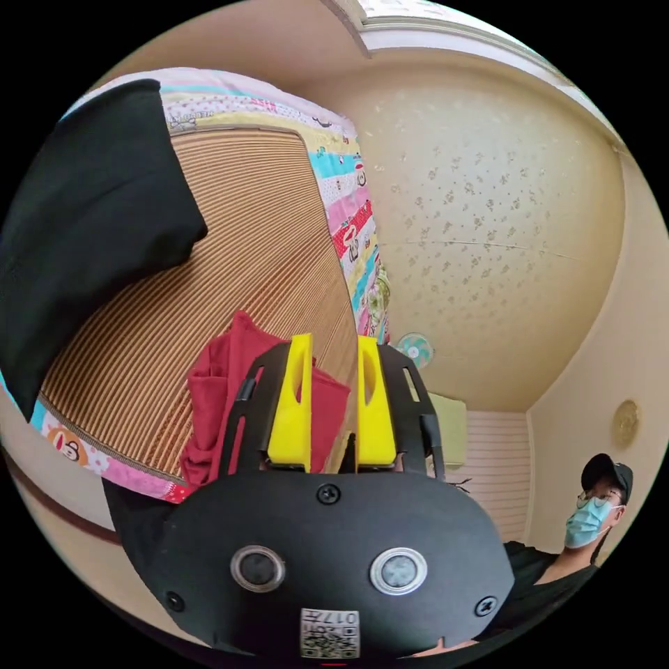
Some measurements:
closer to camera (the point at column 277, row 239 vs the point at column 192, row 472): The point at column 192, row 472.
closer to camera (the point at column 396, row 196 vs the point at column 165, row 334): The point at column 165, row 334.
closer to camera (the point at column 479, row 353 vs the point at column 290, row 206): The point at column 290, row 206.
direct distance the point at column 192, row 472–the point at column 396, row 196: 155.4cm.
